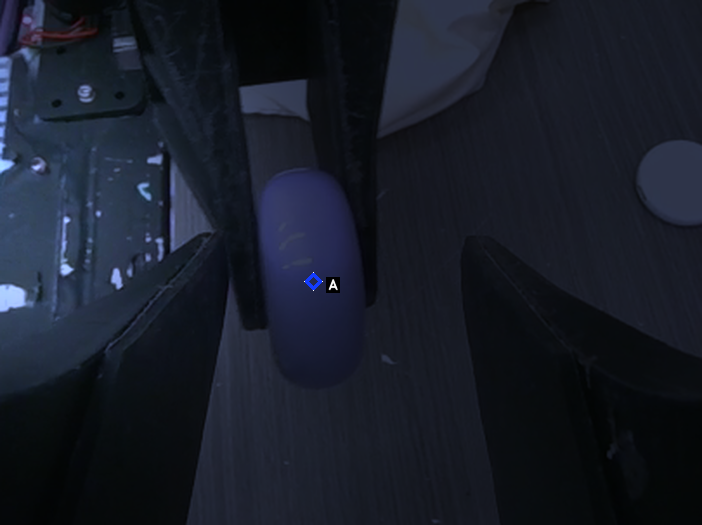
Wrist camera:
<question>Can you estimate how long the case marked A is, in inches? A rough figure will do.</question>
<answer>2 inches</answer>
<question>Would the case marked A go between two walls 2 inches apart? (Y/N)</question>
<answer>Y</answer>
